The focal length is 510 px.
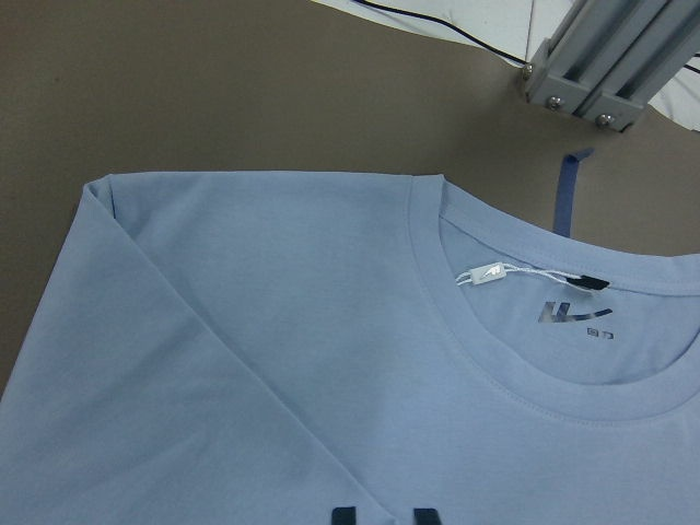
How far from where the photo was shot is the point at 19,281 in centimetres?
21.6

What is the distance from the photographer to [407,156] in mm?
280

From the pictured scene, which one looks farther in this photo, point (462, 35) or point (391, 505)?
point (462, 35)

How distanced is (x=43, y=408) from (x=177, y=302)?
0.210ft

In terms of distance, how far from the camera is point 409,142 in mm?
284

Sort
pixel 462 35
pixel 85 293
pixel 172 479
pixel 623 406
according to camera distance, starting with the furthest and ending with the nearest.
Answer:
pixel 462 35 > pixel 623 406 > pixel 85 293 > pixel 172 479

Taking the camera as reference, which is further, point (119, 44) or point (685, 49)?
point (119, 44)

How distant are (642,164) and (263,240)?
0.765 feet

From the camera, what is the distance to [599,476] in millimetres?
223

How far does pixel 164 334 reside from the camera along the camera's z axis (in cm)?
21.6

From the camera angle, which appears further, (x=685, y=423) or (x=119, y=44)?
(x=119, y=44)

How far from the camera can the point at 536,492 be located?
21.5 centimetres

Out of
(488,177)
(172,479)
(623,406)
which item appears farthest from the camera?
(488,177)

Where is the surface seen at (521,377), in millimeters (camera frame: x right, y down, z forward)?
(79, 52, 237)

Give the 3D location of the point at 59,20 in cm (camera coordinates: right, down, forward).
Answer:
(-16.0, -13.5, 27.8)

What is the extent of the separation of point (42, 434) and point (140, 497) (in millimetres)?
45

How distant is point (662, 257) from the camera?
28.1cm

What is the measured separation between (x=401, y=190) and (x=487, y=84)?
0.335ft

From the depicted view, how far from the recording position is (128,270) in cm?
22.4

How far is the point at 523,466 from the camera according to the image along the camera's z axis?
0.719 ft

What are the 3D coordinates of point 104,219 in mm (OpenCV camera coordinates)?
(-110, -21, 228)

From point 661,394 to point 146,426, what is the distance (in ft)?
0.77

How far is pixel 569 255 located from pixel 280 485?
18.4cm
